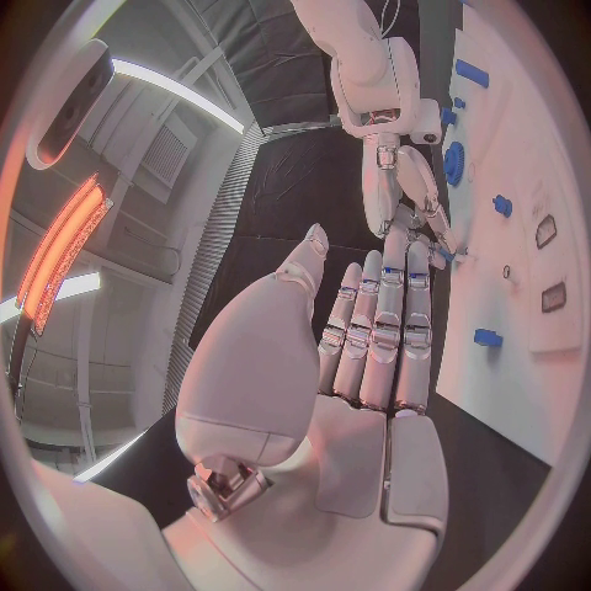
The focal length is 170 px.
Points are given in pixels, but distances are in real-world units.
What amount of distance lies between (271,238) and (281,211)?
0.157m

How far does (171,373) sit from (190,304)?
1.820ft

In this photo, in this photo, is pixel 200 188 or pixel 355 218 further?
pixel 200 188

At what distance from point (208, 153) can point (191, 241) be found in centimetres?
106.2

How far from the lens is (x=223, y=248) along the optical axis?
123.3cm

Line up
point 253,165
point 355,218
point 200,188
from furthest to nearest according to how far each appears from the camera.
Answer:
point 200,188 > point 253,165 > point 355,218

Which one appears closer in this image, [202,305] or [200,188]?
[202,305]

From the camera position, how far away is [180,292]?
53.92 inches

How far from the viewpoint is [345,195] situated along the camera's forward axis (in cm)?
81.2

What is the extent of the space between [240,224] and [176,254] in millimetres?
920

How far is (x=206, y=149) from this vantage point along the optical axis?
5.484 ft

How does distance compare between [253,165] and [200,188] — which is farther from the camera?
[200,188]

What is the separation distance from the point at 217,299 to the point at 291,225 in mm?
636

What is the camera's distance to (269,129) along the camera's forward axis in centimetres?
127.0

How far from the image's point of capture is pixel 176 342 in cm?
125.8

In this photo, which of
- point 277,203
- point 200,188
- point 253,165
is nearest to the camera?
point 277,203

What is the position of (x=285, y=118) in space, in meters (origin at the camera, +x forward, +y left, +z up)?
(1.045, 0.107, 1.158)

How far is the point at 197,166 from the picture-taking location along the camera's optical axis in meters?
1.621

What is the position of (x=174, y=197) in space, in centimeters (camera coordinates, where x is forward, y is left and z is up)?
(154.0, 149.5, 97.1)

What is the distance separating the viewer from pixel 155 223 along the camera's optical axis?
4.664 ft

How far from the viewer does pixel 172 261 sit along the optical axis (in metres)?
1.481

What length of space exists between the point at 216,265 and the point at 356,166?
1146 mm

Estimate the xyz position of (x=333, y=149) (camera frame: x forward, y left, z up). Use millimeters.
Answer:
(906, -225, 773)
